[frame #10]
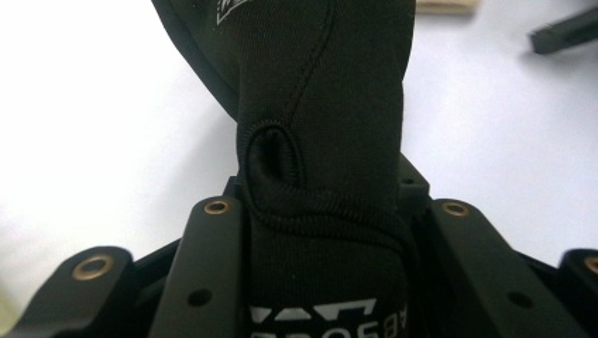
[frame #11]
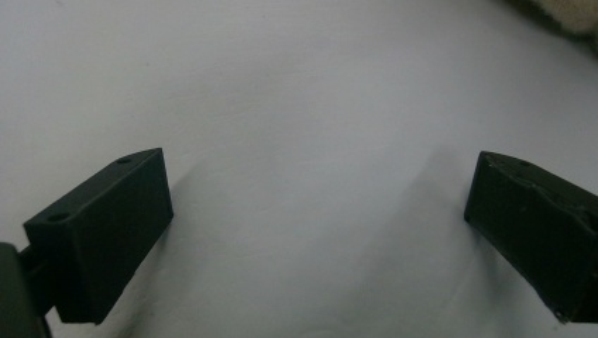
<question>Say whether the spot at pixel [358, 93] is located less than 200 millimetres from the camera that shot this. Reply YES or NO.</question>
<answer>YES</answer>
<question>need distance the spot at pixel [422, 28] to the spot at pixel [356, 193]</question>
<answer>about 85 millimetres</answer>
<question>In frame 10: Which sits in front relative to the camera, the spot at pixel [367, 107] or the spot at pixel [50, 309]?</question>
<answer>the spot at pixel [50, 309]</answer>
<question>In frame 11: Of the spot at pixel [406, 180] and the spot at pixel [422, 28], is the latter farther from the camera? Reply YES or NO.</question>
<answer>YES</answer>
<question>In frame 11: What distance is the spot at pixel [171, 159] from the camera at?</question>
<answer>about 105 millimetres</answer>
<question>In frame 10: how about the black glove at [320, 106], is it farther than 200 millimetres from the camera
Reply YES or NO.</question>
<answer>NO</answer>
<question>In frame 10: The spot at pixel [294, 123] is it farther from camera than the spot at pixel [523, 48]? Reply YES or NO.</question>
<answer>NO</answer>
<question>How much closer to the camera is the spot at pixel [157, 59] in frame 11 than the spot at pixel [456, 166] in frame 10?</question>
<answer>78 millimetres</answer>
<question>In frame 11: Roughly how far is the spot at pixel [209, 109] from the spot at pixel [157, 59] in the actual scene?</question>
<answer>about 33 millimetres</answer>
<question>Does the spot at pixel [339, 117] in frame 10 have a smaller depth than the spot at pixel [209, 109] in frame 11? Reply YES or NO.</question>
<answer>YES</answer>
